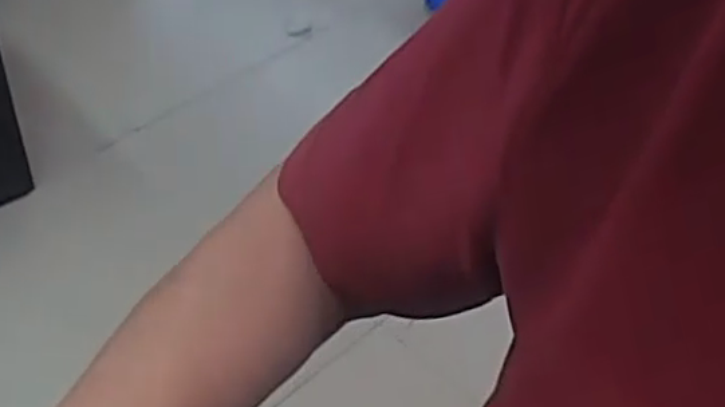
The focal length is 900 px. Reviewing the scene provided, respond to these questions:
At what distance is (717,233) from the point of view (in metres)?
0.21

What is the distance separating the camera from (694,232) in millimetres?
214

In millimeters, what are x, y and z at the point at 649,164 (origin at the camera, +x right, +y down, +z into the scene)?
(67, -9, 220)

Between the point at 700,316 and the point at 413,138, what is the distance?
0.12m

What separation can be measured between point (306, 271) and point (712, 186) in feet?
0.65

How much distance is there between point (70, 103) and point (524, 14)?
1.36 metres

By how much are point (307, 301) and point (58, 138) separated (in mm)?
1219

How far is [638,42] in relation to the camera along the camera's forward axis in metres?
0.22

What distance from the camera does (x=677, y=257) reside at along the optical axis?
0.709 ft

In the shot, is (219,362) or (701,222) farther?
(219,362)

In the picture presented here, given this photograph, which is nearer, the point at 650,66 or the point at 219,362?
the point at 650,66

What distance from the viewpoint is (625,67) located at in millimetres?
223

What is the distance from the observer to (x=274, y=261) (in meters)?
0.36

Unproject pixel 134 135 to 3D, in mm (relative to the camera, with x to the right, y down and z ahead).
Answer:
(-407, -120, 1560)

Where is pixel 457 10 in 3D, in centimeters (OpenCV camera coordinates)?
(3.2, -6.6, 30.9)

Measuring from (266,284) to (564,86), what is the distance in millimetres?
164

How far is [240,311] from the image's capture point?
0.34 m

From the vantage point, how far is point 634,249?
221 mm

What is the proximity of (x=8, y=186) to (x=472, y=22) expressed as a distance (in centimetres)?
127.0

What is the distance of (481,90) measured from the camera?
0.28 metres
